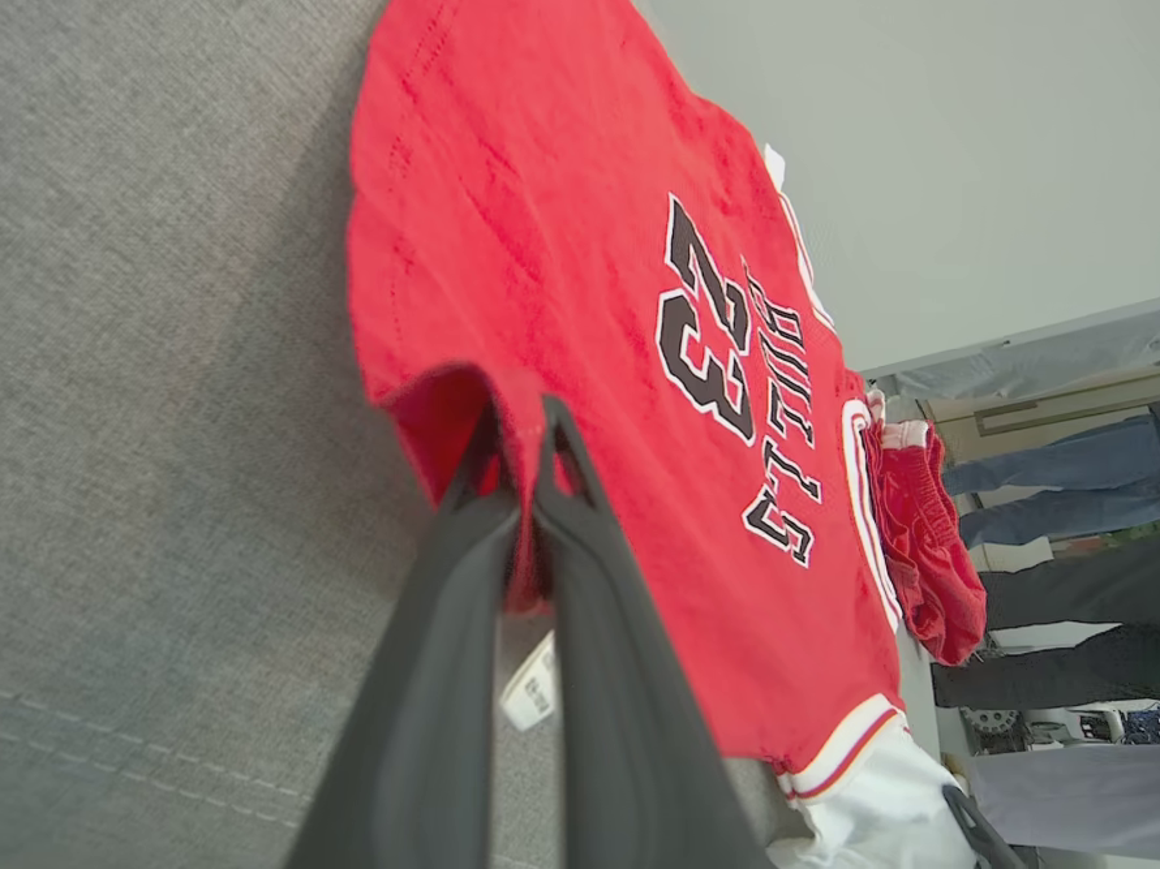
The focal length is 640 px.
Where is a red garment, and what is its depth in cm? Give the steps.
Position in the image: (928, 562)
Opposite edges: (891, 425), (960, 664)
Span in pixels = sqrt((960 - 891)^2 + (664 - 425)^2) = 249 px
True span ≈ 18.1 cm
Distance = focal length * true span / span in pixels = 640 * 18.1 / 249 = 46.5 cm
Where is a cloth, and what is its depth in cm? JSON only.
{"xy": [1103, 468], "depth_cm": 154.3}
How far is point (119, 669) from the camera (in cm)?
11.8
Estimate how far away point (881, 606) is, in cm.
36.4
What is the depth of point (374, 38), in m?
0.16
